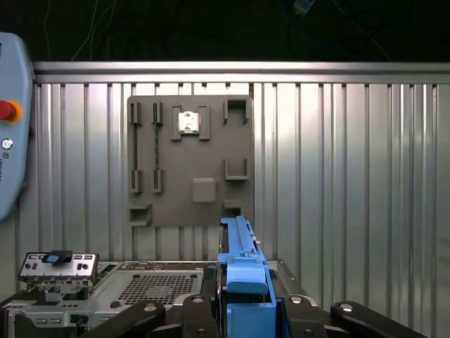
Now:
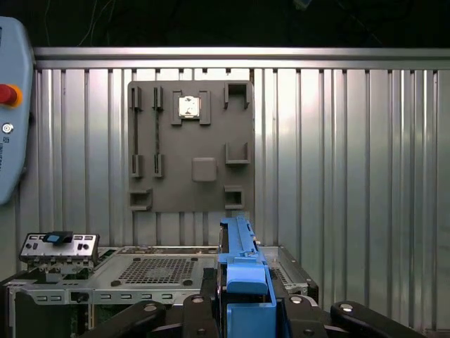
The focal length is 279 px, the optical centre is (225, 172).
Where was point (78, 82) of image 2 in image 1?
[77, 96]
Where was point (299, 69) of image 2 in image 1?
[298, 83]
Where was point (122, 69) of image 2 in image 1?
[122, 83]
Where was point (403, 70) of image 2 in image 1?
[402, 84]
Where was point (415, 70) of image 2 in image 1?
[414, 84]
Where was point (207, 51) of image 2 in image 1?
[206, 66]
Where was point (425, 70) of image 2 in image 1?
[425, 84]
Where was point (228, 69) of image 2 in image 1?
[227, 83]
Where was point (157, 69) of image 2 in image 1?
[157, 83]
